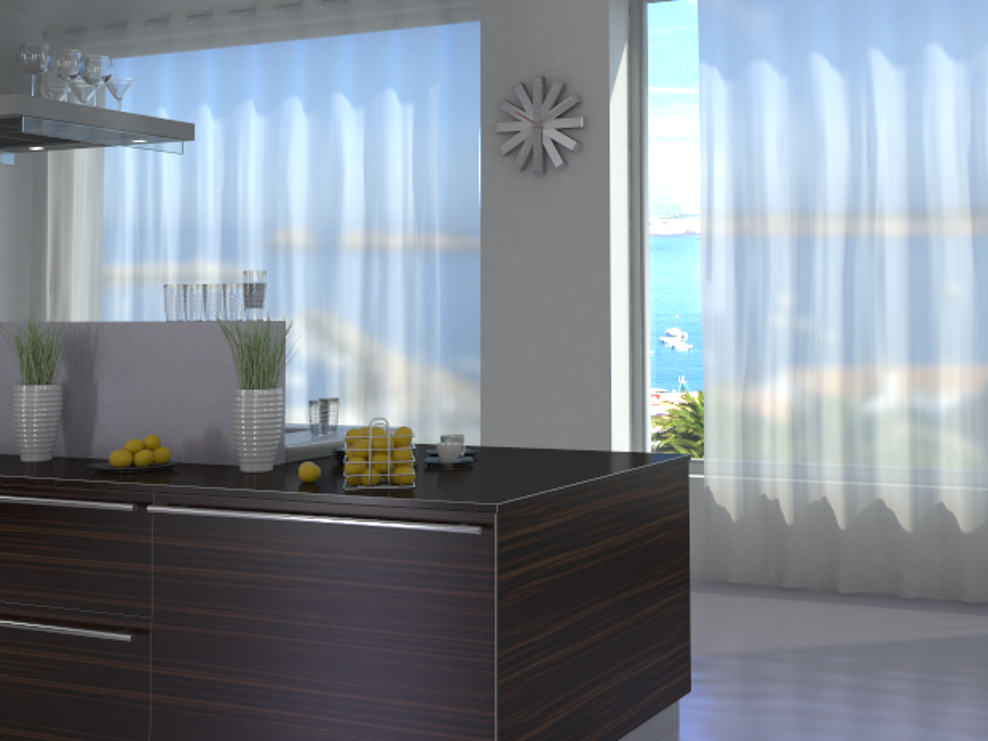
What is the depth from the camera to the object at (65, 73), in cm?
536.3
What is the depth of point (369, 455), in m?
4.46
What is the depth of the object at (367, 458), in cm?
447.0
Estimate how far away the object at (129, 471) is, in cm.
429.8
